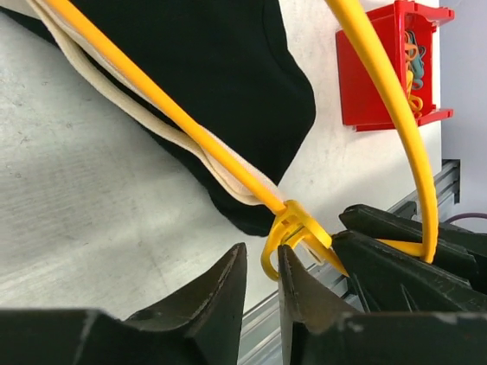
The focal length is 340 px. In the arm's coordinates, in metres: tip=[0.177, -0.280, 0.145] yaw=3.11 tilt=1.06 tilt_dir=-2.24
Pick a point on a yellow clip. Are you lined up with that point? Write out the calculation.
Yellow clip: pixel (295, 227)
Where the gripper would land, going straight down: (138, 221)
Gap right in the image ≈ 0.026 m
Gap up in the image ≈ 0.008 m
Image right, in the arm's axes = (cos(yaw), sin(yaw)) = (cos(3.11), sin(3.11)) = (-1.000, 0.032)
Image up, in the arm's axes = (-sin(yaw), cos(yaw)) = (-0.032, -1.000)
Move = gap right × image right + gap up × image up = 0.026 × (-1.000, 0.032) + 0.008 × (-0.032, -1.000) = (-0.026, -0.007) m
New position = tip + move = (0.177, -0.280) + (-0.026, -0.007) = (0.151, -0.287) m
Length of the move = √((-0.026)² + (-0.007)²) = 0.027 m
Lined up (within 0.02 m)? 0.027 ≥ 0.02, so no
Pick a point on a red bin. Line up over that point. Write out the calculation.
Red bin: pixel (364, 110)
Where the gripper would land, going straight down: (138, 221)
Gap right in the image ≈ 0.237 m
Gap up in the image ≈ 0.104 m
Image right, in the arm's axes = (cos(yaw), sin(yaw)) = (cos(3.11), sin(3.11)) = (-1.000, 0.032)
Image up, in the arm's axes = (-sin(yaw), cos(yaw)) = (-0.032, -1.000)
Move = gap right × image right + gap up × image up = 0.237 × (-1.000, 0.032) + 0.104 × (-0.032, -1.000) = (-0.240, -0.096) m
New position = tip + move = (0.177, -0.280) + (-0.240, -0.096) = (-0.063, -0.376) m
Length of the move = √((-0.240)² + (-0.096)²) = 0.258 m
Lined up before moving (within 0.02 m)? 0.258 ≥ 0.02, so no
